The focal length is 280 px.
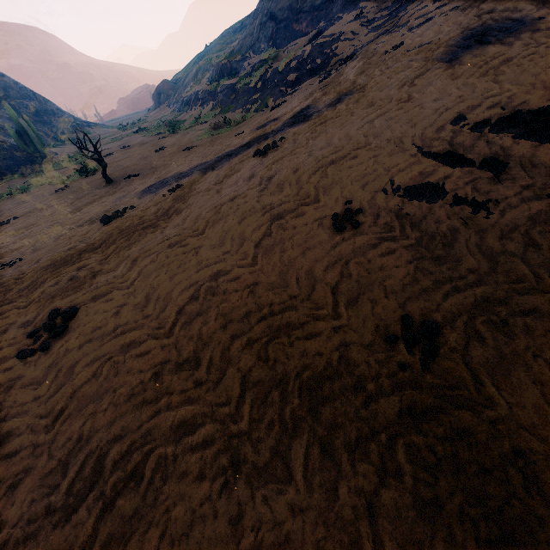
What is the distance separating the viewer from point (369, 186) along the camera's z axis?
4.08 metres

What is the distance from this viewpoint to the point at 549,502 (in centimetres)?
161

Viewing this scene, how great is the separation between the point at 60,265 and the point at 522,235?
7.55 metres

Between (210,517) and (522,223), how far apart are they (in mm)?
4195

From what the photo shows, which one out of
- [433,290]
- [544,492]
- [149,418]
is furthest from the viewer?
[433,290]

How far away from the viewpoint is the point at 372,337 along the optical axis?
8.90 ft

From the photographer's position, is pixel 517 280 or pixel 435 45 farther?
pixel 435 45

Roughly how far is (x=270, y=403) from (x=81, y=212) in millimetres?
8813

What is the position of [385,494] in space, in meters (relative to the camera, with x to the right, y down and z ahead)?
(0.72, 1.44, 1.80)

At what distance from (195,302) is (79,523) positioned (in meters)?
2.21

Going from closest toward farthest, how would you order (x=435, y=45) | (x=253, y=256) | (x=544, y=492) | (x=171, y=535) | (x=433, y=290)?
1. (x=544, y=492)
2. (x=171, y=535)
3. (x=433, y=290)
4. (x=253, y=256)
5. (x=435, y=45)

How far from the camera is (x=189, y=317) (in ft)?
11.4

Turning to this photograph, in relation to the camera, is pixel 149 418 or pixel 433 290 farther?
pixel 433 290

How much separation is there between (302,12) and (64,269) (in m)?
24.9

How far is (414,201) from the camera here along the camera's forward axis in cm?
369

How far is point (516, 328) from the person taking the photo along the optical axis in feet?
8.01

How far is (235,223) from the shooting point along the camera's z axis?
457cm

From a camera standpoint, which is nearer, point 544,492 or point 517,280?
point 544,492

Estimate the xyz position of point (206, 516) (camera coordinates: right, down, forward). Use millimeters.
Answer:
(-480, 1695, 1934)

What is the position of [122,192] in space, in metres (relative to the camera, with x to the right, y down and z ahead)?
(-5.08, -2.76, 9.16)

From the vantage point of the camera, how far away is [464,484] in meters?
1.75

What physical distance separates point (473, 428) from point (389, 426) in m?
0.56

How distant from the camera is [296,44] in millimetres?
16531
